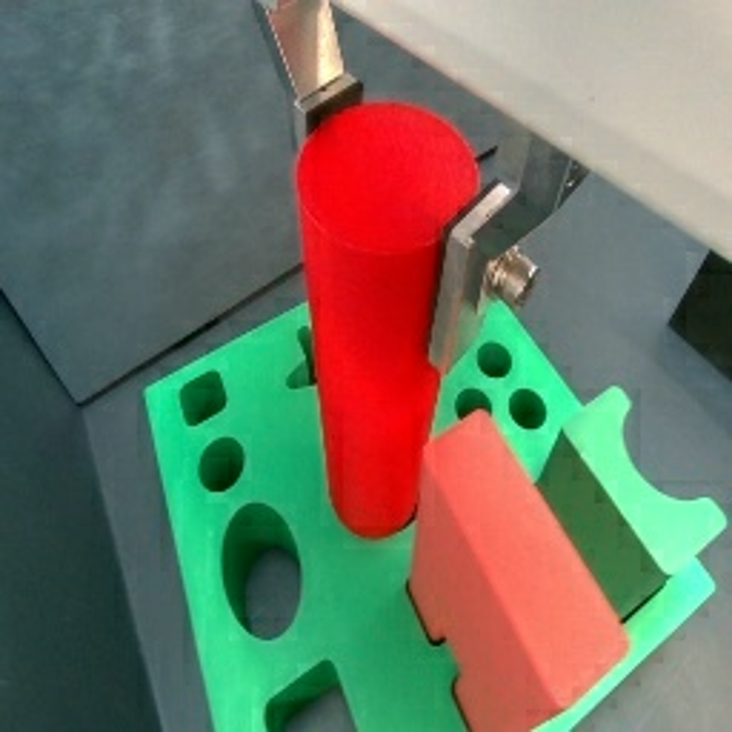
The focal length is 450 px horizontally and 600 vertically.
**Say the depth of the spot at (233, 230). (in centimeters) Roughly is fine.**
37 centimeters

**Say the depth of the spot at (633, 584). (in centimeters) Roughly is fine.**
19 centimeters

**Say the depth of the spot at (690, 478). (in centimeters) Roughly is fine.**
29 centimeters

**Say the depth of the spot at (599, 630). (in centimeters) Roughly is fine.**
11 centimeters

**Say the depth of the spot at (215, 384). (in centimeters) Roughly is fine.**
29 centimeters

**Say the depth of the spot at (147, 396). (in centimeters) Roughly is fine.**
28 centimeters

